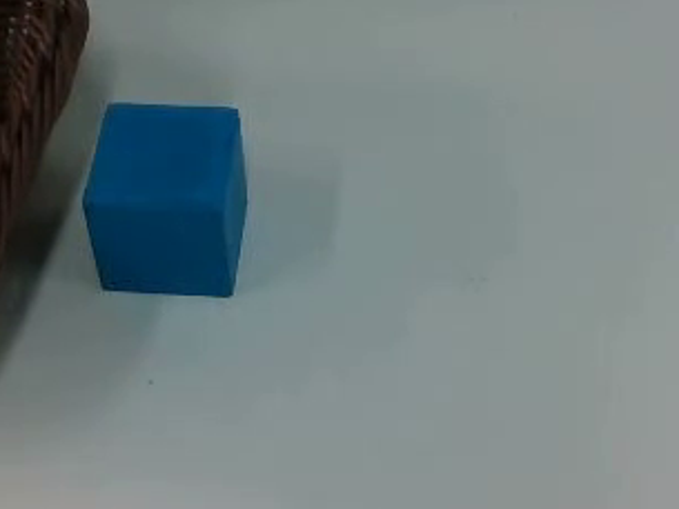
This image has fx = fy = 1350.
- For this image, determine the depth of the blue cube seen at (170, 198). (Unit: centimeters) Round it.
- In this image, the depth of the blue cube seen at (170, 198) is roughly 46 centimeters.
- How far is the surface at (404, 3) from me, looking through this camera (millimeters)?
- Measured from the camera, the surface at (404, 3) is 596 millimeters away.
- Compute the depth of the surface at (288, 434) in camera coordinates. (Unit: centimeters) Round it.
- Relative to the camera, the surface at (288, 434) sits at a depth of 46 centimeters.
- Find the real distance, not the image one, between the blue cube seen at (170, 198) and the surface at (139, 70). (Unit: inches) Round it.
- The direct distance between the blue cube seen at (170, 198) and the surface at (139, 70) works out to 5 inches.
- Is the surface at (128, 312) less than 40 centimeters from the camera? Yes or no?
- No
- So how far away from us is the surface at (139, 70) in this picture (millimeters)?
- The surface at (139, 70) has a depth from the camera of 573 millimeters.
